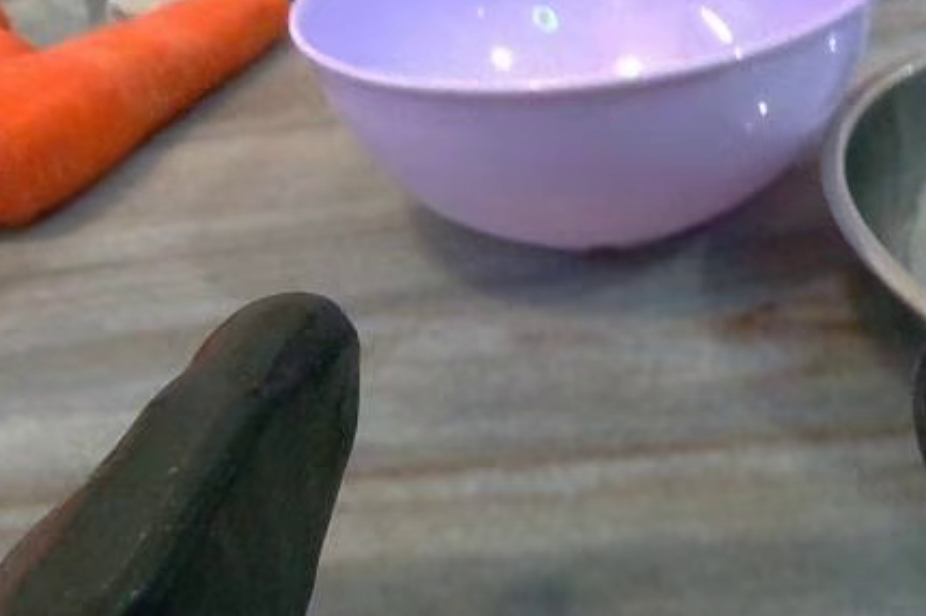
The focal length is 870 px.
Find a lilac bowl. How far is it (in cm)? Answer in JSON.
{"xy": [526, 106], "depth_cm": 15.8}
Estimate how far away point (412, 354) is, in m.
0.193
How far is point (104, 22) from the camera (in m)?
0.356
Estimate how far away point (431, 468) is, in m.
0.166
